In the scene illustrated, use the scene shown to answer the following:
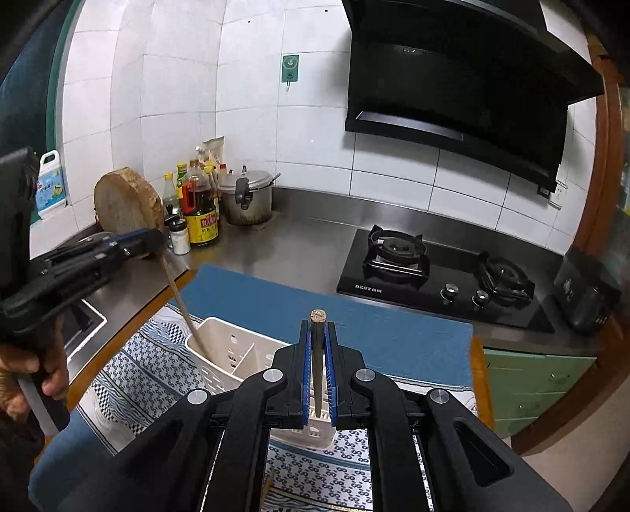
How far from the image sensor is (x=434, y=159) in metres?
0.77

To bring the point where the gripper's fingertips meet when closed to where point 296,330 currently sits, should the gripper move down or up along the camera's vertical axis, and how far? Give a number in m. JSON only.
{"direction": "down", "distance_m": 0.085}

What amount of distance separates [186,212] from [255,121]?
0.51 m

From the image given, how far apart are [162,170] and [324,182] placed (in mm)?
652

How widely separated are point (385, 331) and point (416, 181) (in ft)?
2.14

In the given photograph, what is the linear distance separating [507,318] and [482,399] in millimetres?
350

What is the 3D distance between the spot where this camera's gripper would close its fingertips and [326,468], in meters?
0.26

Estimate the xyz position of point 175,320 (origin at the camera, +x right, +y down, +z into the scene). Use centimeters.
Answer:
(-29.8, 11.2, 45.3)

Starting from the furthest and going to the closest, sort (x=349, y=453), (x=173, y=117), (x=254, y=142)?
(x=254, y=142) → (x=173, y=117) → (x=349, y=453)

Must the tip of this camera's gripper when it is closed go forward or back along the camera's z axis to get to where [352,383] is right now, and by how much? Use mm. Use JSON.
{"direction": "back", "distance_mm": 52}

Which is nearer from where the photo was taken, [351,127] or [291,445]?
[291,445]

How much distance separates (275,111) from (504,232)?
1.10 metres

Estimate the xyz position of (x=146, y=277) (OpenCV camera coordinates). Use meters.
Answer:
(-0.496, 0.029, 0.596)

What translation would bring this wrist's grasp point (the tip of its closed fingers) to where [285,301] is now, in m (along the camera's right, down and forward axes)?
(-0.063, 0.035, 0.393)

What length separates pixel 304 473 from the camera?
0.24m

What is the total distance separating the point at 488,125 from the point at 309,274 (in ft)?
2.66

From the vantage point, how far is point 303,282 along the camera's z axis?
0.64m

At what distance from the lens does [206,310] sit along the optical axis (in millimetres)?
487

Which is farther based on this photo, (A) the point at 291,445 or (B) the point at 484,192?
(B) the point at 484,192

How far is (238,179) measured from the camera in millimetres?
807

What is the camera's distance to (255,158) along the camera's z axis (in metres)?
0.98

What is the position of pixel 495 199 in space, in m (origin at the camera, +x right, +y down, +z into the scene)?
(0.740, -0.277, 0.754)

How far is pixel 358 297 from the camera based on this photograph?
0.60 m

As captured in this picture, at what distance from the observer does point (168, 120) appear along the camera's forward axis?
2.185ft

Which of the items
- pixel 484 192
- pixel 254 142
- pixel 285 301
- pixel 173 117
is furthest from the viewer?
pixel 254 142

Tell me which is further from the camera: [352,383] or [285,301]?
[285,301]

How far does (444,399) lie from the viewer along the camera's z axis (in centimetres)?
6.1
